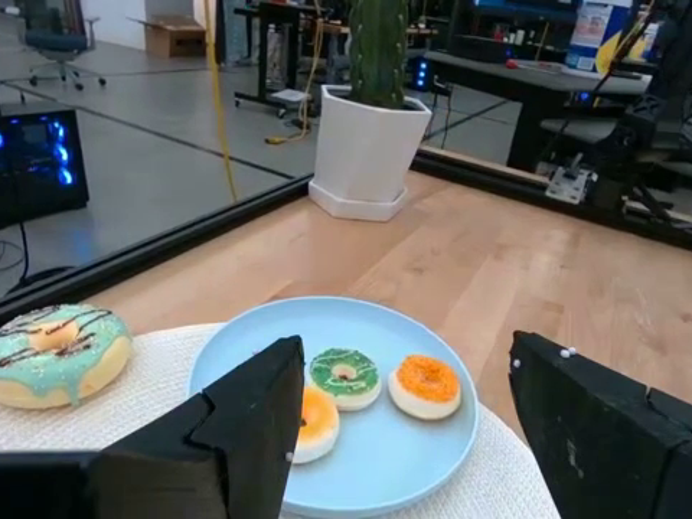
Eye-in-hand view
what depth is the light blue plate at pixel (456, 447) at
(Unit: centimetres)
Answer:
28.4
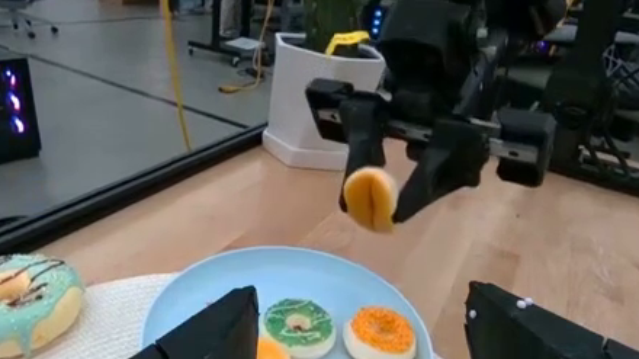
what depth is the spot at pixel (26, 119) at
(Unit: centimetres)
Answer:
226.4
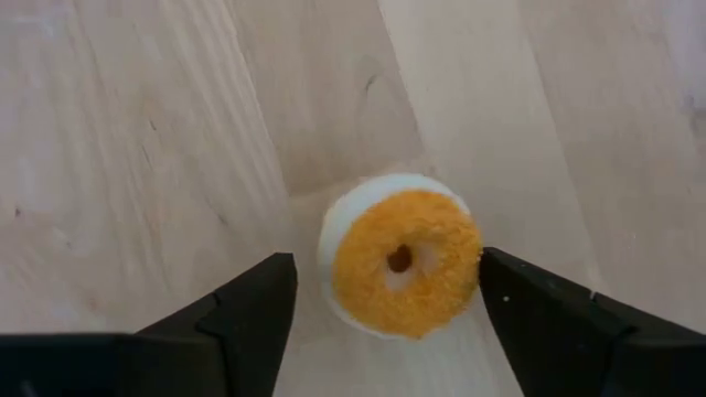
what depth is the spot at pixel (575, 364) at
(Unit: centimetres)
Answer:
6.7
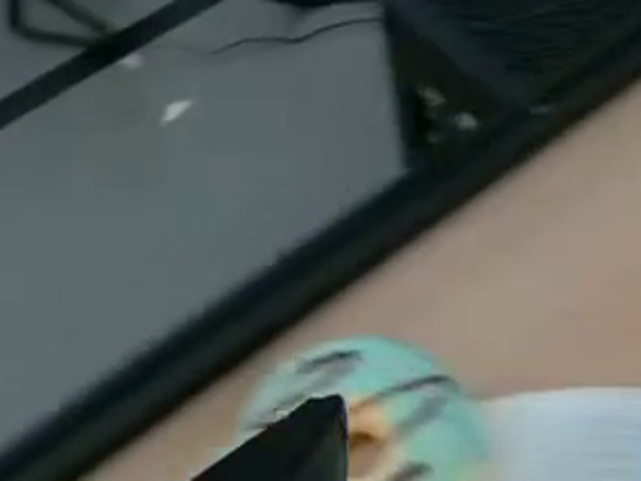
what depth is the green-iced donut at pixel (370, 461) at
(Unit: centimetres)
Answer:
23.2
